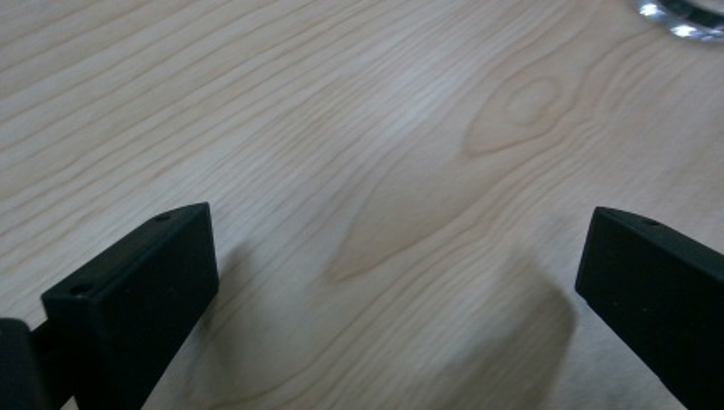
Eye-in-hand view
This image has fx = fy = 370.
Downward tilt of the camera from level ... 68°
